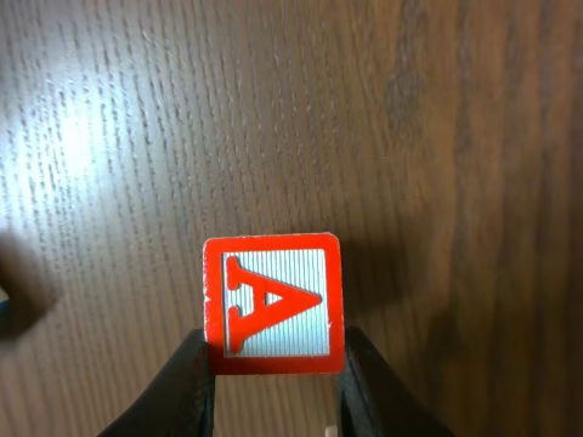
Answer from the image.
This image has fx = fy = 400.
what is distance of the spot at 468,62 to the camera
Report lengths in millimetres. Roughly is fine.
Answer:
127 mm
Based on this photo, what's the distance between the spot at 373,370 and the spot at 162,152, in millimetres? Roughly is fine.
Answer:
97 mm
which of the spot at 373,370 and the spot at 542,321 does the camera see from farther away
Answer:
the spot at 542,321
